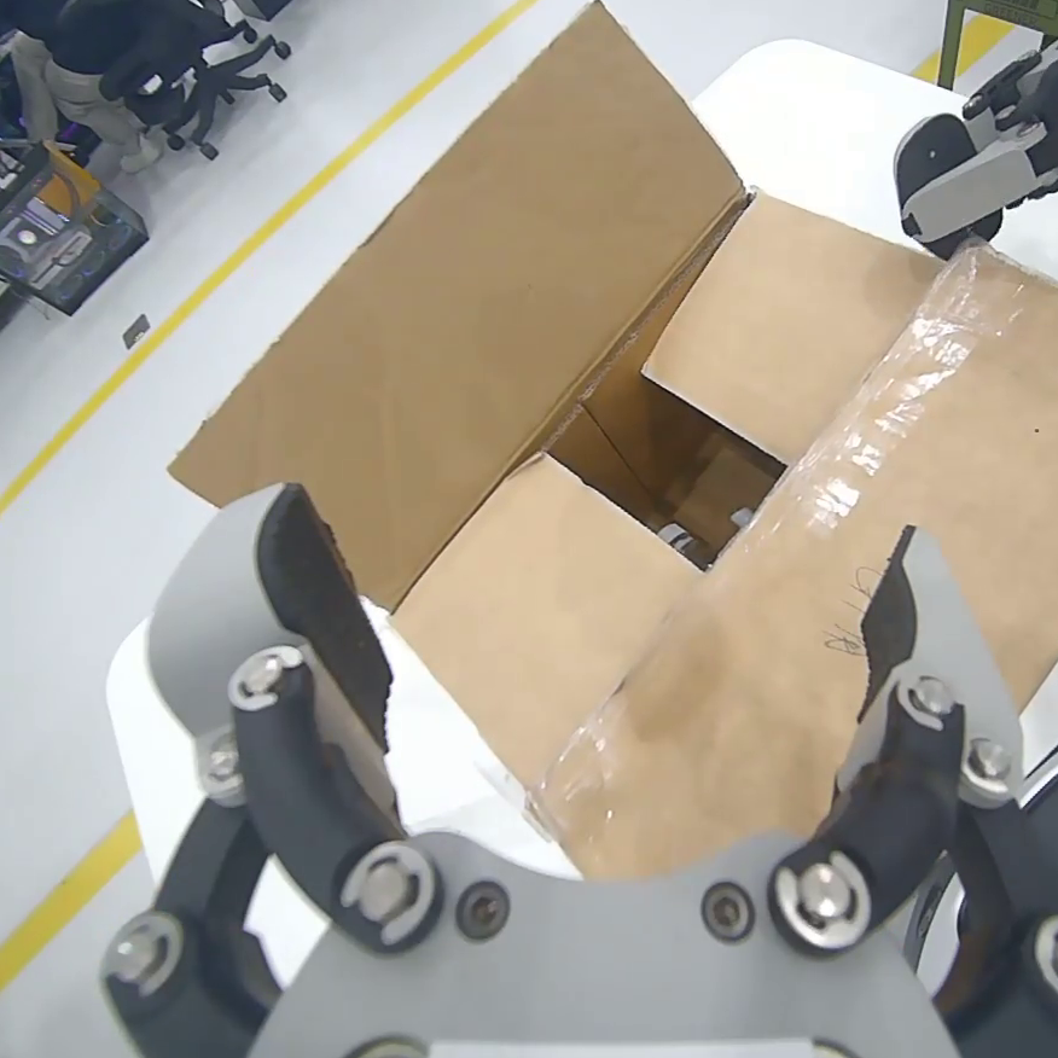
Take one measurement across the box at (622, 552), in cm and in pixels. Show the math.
Actual size ≈ 30.6 cm
Endpoints: (474, 720), (893, 246)
Size in pixels = √((893 − 474)² + (720 − 246)²) = 633 px
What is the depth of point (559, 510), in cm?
29.2
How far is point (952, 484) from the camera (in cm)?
22.6
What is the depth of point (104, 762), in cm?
133.2
